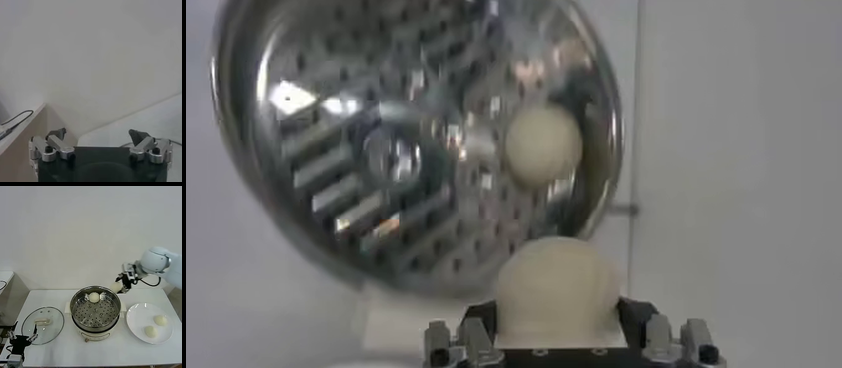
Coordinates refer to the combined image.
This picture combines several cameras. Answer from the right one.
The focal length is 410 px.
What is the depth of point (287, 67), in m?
0.321
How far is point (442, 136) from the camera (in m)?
0.368
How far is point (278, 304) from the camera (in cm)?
41.4
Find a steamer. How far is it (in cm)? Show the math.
Position in the image: (290, 180)
Opposite edges: (225, 139), (621, 139)
Apparent span = 621 - 225 = 396 px
Real span ≈ 28.7 cm
Distance = focal length * real span / apparent span = 410 * 28.7 / 396 = 29.7 cm
